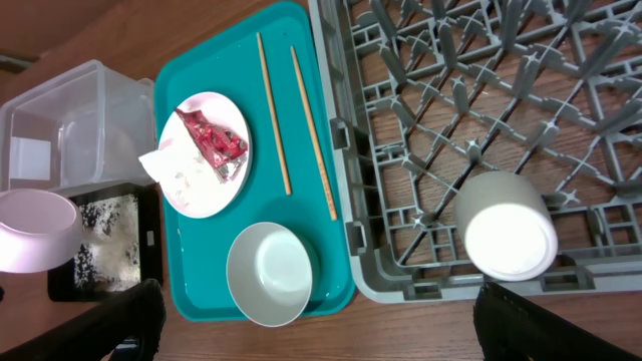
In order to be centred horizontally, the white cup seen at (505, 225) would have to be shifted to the left.
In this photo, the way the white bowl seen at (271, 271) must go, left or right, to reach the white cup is right.
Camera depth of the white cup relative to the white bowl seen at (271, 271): closer.
